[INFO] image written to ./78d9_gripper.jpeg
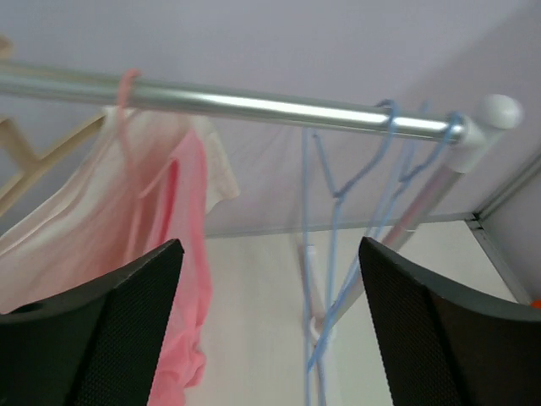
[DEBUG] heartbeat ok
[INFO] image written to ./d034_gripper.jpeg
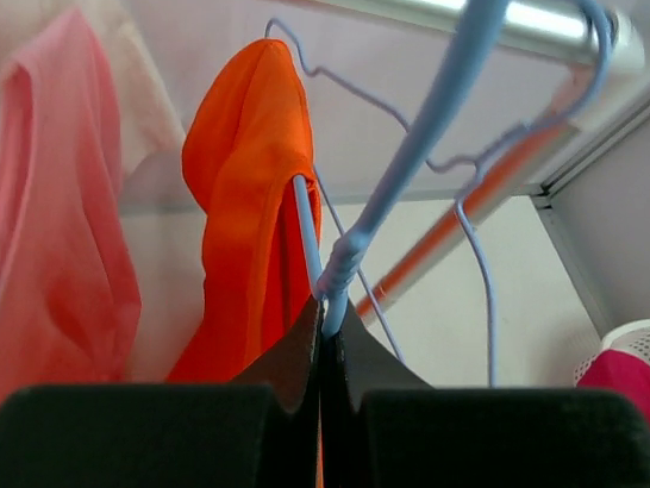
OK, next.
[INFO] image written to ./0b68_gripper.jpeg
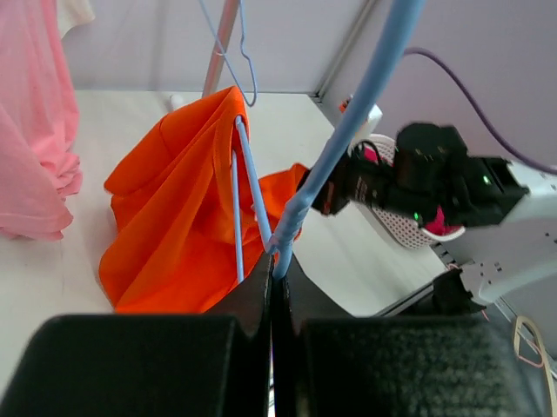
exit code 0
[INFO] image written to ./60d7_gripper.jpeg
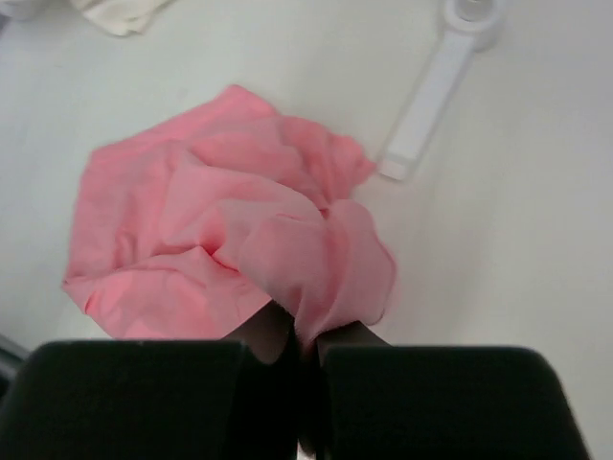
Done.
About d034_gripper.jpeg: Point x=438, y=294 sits 72.7 centimeters from the camera.
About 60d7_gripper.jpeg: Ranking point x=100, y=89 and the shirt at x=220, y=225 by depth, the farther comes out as point x=100, y=89.
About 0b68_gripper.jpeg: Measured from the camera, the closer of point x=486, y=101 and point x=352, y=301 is point x=352, y=301.
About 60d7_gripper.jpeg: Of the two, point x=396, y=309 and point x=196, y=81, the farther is point x=196, y=81.
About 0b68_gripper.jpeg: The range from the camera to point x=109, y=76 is 77.4 centimeters.
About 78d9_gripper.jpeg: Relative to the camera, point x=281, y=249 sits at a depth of 76.6 centimeters.
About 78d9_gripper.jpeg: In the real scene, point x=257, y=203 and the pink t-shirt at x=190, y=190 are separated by 26.5 centimeters, point to point.
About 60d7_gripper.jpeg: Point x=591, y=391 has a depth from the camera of 28.8 centimeters.
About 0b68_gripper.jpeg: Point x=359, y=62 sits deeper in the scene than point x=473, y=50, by 25.9 centimeters.
